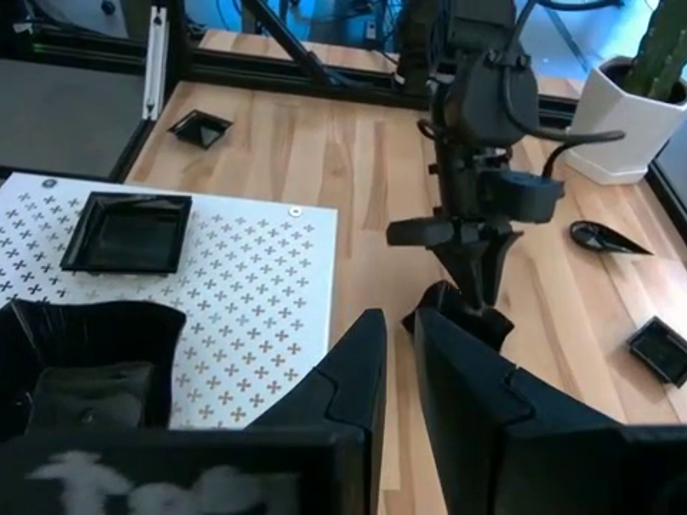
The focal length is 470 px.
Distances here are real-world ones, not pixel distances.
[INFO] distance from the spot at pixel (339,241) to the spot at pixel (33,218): 302 mm
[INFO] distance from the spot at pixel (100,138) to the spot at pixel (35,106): 389 mm
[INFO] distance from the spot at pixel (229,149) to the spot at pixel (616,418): 543 mm
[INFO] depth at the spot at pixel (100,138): 1999 mm
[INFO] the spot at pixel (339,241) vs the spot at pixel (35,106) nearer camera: the spot at pixel (339,241)
